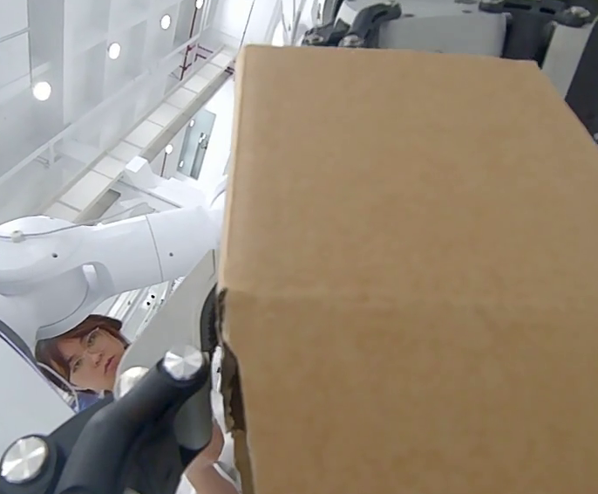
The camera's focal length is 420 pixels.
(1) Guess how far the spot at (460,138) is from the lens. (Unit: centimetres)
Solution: About 9.3 centimetres.
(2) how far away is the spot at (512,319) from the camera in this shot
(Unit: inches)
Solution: Roughly 2.6 inches.
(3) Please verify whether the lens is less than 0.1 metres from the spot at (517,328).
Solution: Yep
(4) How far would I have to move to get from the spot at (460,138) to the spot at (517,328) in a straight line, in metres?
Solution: Straight line: 0.045 metres.
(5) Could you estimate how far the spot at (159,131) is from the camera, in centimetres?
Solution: That's 604.2 centimetres.
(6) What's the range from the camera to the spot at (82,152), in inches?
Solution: 214.3 inches or so.
